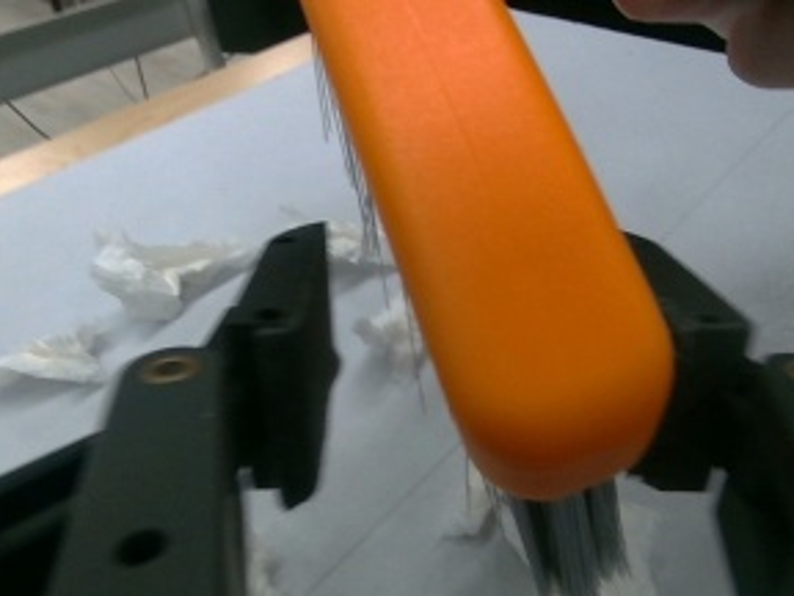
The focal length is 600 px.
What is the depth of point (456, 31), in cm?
8.8
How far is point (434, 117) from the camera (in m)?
0.081
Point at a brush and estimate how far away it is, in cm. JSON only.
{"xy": [538, 318], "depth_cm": 7.0}
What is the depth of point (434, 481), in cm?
18.6
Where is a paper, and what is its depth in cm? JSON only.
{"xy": [150, 274], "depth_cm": 24.1}
